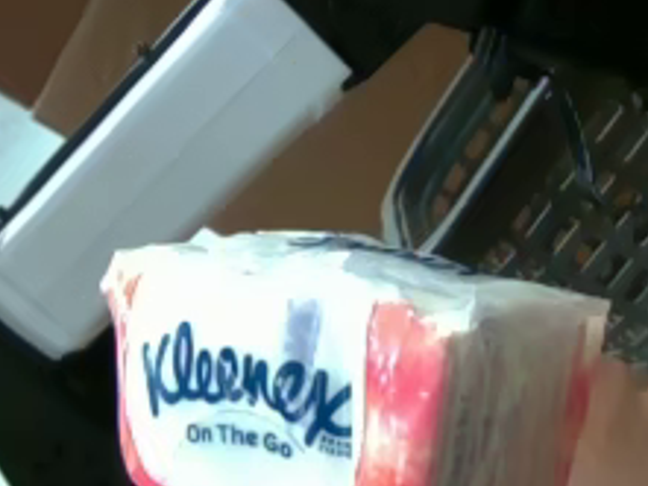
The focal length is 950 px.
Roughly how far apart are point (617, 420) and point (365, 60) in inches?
23.36

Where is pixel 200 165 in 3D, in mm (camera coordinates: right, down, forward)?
(-44, -28, 360)

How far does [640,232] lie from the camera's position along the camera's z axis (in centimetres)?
58.9

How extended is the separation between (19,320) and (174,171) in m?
0.09

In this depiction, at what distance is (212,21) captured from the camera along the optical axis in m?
0.34

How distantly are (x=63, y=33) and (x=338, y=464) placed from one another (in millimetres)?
989

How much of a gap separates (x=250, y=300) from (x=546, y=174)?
493mm

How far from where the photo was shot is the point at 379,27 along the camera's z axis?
1.072ft

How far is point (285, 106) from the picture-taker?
1.131 feet

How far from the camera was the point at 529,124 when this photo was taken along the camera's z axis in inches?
21.95

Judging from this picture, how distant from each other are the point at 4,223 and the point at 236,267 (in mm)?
313

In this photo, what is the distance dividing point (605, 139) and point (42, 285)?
1.124ft

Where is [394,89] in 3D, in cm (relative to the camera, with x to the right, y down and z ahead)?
(7.2, -15.2, 95.6)

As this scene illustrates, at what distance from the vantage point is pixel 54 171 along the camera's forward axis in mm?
384

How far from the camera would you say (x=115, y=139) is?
36.2cm

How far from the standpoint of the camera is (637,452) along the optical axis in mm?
762

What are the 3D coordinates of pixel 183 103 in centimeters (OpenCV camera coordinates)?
(-4.9, -5.0, 35.2)

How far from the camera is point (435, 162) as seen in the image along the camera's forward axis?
82.7cm
